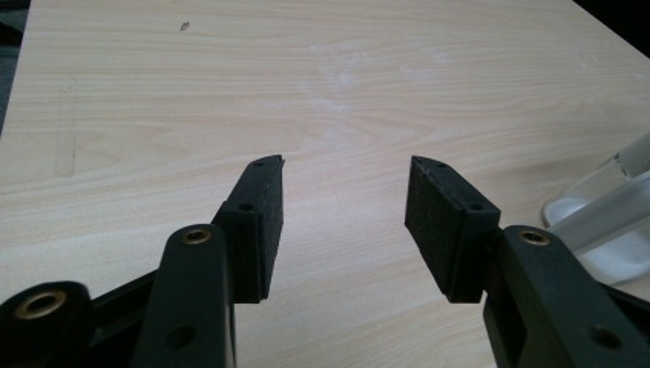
Pick the nearer of pixel column 373, row 66 and pixel column 509, row 328. Tell me briefly.
pixel column 509, row 328

Camera-to-pixel column 580, row 48 range? Tell me briefly.
Depth: 48.6 cm.

Tell me the distance from the viewpoint to pixel column 569, row 276. Answer in a sentence.
It's 6.1 cm away.

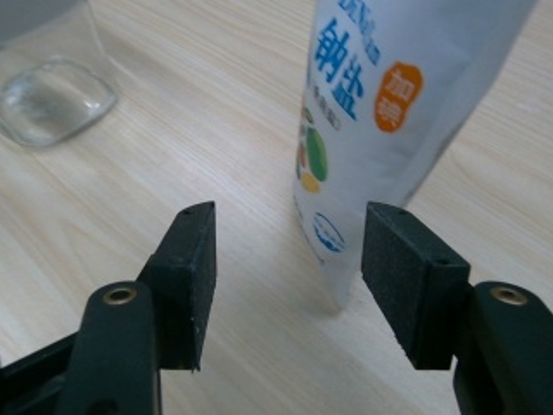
Pick the nearer of pixel column 204, row 279 and pixel column 548, row 142. Tell me briefly.
pixel column 204, row 279

Camera-to-pixel column 325, row 303 range? Tell me briefly.
Depth: 18.1 cm.

Tell me the distance from the viewpoint to pixel column 54, row 173. Answer in a sentence.
It's 20.6 cm away.

